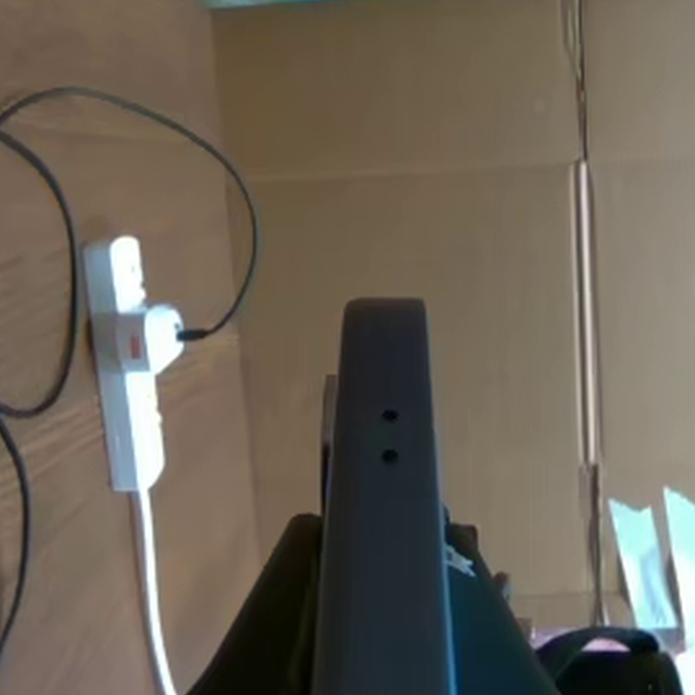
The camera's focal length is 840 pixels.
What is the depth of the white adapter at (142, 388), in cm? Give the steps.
Physical span ≈ 20.6 cm
Endpoints: (125, 238), (153, 484)
Apparent span = √((153 − 125)² + (484 − 238)²) = 248 px
Distance from the camera = focal length × physical span ÷ apparent span = 840 × 20.6 ÷ 248 = 69.8 cm
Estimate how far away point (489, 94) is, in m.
0.999
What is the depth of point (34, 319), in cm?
57.5
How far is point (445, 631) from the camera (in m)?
0.072
